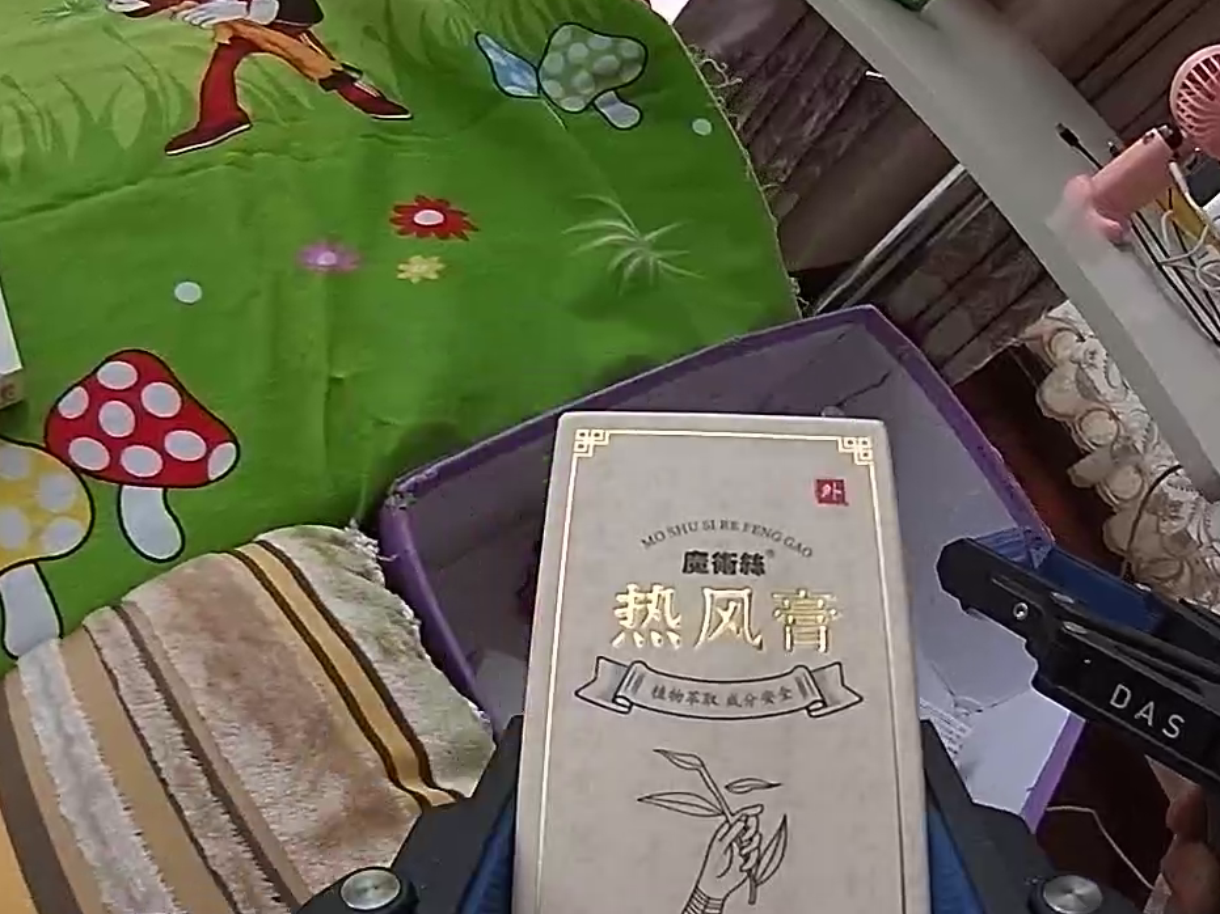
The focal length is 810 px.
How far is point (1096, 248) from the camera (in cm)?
48.0
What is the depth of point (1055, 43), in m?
1.015
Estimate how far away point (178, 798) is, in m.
0.113
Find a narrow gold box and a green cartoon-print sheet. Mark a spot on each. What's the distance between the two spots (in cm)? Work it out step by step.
Narrow gold box: pixel (720, 857), depth ≈ 9.3 cm
Green cartoon-print sheet: pixel (341, 172), depth ≈ 28.1 cm
Gap across the image ≈ 23.9 cm
Depth gap = 28.1 - 9.3 = 18.8 cm
Total distance = √(gap across the image² + depth gap²) = √(23.9² + 18.8²) = 30.4 cm
